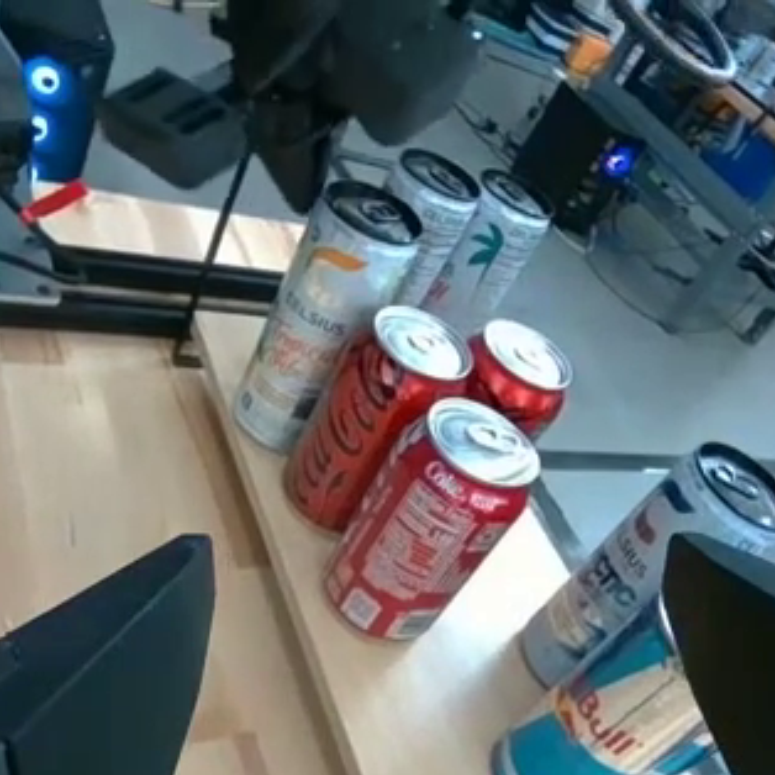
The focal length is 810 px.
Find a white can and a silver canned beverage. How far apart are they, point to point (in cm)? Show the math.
White can: pixel (512, 223), depth: about 49.9 cm
Silver canned beverage: pixel (719, 497), depth: about 35.6 cm
Difference across the image: about 17.3 cm
Depth difference = 49.9 - 35.6 = 14.3 cm
Distance = sqrt(difference across the image^2 + depth difference^2) = sqrt(17.3^2 + 14.3^2) = 22.4 cm
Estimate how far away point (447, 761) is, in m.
0.385
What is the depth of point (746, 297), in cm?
348.5
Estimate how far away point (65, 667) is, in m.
0.069
